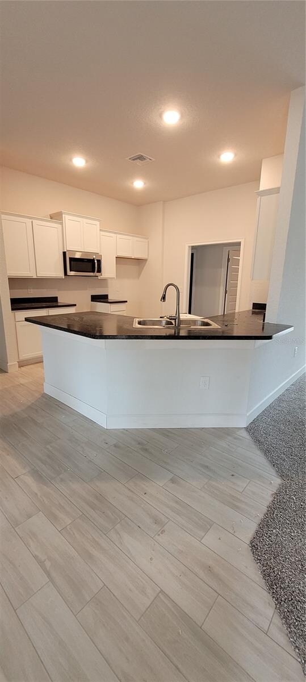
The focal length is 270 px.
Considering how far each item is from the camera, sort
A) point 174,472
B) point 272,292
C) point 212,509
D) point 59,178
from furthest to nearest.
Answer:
point 59,178
point 272,292
point 174,472
point 212,509

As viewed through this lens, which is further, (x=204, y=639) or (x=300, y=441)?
(x=300, y=441)

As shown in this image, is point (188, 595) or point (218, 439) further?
point (218, 439)

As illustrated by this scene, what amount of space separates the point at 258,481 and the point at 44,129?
12.5 ft

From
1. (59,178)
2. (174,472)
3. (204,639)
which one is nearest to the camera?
(204,639)

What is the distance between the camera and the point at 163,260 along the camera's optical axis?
571 cm

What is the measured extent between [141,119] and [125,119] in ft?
0.54

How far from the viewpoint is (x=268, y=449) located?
2121 mm

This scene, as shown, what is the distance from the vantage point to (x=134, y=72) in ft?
6.78

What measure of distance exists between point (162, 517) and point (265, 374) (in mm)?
1682

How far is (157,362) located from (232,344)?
0.62 meters

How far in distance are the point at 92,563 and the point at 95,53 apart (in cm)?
314

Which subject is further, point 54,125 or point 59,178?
point 59,178

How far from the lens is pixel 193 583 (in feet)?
3.89

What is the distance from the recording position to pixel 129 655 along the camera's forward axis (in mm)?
956

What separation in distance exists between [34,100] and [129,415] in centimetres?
290

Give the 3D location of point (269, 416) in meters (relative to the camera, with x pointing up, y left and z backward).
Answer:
(-0.73, -1.14, -2.63)

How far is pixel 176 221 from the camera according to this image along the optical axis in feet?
17.7

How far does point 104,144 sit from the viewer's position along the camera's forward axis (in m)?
3.14

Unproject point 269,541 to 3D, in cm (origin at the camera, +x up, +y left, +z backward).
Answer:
(-102, -60, -137)

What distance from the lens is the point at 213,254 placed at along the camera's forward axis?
6.38 m

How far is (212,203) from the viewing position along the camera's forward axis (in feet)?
15.8

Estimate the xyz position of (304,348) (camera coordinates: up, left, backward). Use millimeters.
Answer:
(-105, -2063, -3678)
